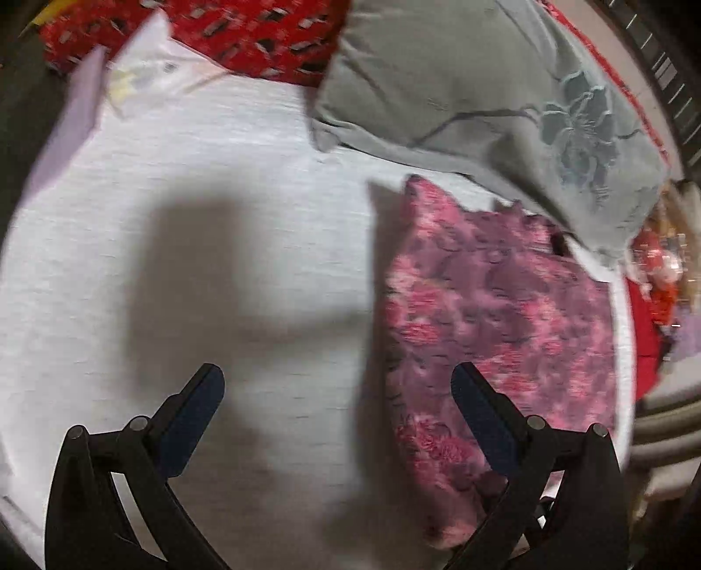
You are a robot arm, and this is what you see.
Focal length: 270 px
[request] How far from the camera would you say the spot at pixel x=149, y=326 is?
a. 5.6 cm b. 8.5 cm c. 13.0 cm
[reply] c
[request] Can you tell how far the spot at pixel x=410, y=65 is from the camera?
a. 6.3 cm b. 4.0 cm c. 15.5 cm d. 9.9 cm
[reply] c
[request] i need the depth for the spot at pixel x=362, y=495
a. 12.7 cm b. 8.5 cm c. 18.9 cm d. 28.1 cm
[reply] a
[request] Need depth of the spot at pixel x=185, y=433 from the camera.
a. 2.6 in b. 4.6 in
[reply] a
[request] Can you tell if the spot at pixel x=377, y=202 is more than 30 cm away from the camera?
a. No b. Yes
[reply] a
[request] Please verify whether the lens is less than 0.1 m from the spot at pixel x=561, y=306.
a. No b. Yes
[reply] a
